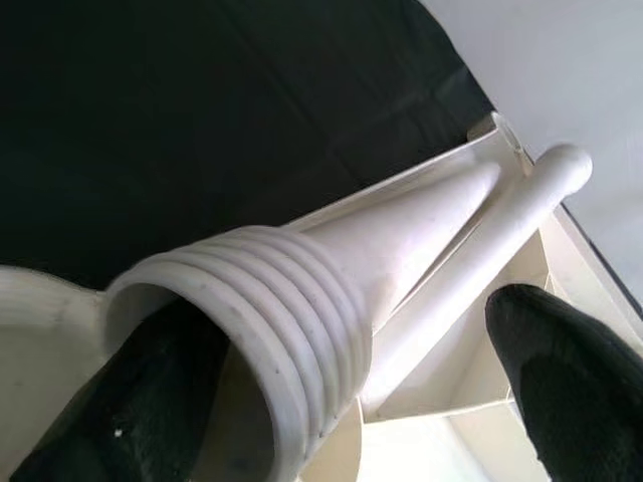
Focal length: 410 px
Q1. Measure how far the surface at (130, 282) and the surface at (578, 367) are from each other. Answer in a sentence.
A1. The surface at (130, 282) and the surface at (578, 367) are 7.6 centimetres apart.

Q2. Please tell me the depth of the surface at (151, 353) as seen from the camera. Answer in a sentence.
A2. Measured from the camera, the surface at (151, 353) is 6.6 centimetres away.

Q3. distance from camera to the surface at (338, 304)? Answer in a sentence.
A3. The distance between the lens and the surface at (338, 304) is 8.3 centimetres.

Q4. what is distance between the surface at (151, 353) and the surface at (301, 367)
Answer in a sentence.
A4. Going straight from the surface at (151, 353) to the surface at (301, 367) covers 2.5 centimetres.

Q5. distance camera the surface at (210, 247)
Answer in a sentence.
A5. Measured from the camera, the surface at (210, 247) is 7.5 centimetres away.

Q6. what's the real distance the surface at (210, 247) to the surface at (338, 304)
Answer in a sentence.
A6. The distance separating the surface at (210, 247) and the surface at (338, 304) is roughly 2.8 centimetres.

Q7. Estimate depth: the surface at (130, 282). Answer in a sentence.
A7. The camera's distance to the surface at (130, 282) comes out to 6.9 centimetres.

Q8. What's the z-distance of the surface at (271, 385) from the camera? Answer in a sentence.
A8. The surface at (271, 385) has a depth from the camera of 6.3 centimetres.

